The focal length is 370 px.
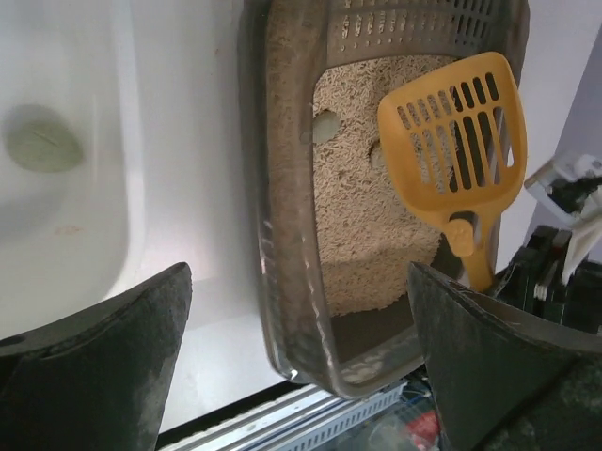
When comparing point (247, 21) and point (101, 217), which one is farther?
point (101, 217)

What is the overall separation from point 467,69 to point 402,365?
253 millimetres

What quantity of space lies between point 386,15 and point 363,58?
28 millimetres

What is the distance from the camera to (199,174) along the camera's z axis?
274 millimetres

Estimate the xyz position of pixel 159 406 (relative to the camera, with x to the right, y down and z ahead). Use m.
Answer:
(-0.046, 0.057, 0.115)

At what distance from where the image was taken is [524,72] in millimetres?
461

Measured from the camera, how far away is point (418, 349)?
357 mm

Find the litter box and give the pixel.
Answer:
[287, 244]

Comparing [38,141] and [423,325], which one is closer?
[423,325]

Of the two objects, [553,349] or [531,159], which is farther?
[531,159]

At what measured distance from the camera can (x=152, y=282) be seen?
119mm

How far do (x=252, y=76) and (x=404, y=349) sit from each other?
0.936 feet

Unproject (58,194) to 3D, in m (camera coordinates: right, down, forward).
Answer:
(-0.151, -0.019, 0.223)

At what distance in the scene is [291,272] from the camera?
25.3 centimetres

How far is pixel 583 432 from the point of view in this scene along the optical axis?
61mm

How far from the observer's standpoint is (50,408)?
67mm

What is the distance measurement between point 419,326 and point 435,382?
0.021 m

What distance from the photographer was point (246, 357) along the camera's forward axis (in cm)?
37.3
